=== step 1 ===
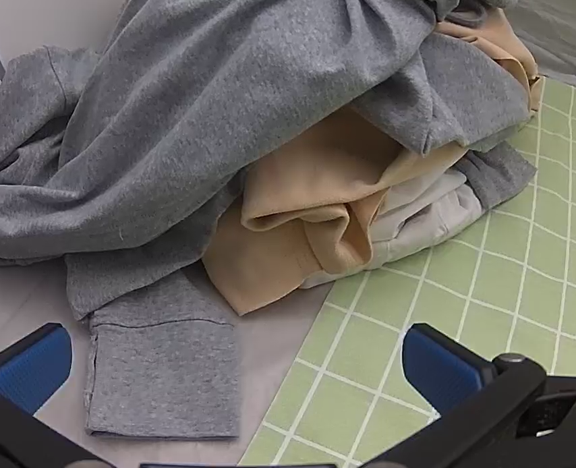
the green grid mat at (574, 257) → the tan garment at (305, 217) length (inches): 9.8
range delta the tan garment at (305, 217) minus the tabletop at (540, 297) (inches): -2.0
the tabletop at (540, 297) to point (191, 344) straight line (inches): 10.4
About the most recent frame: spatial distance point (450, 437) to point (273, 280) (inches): 10.3
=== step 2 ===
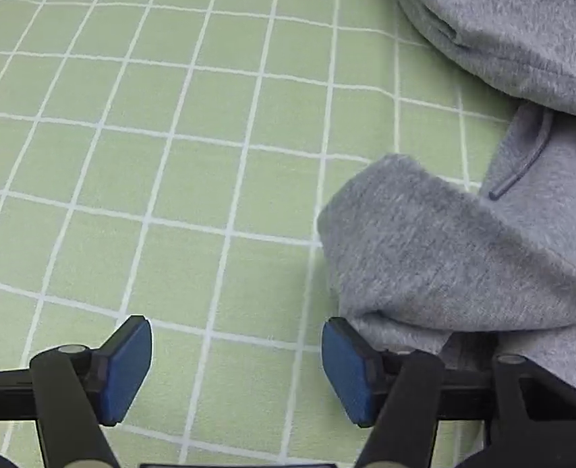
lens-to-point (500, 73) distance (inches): 9.6
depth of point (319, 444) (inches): 7.7
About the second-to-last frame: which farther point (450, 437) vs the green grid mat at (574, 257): green grid mat at (574, 257)
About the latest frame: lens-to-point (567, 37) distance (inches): 9.0
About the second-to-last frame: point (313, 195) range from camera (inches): 11.5
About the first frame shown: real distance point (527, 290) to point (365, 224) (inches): 6.2
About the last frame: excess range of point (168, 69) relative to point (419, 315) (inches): 3.8
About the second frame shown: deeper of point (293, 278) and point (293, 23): point (293, 23)
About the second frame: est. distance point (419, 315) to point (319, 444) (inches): 2.8
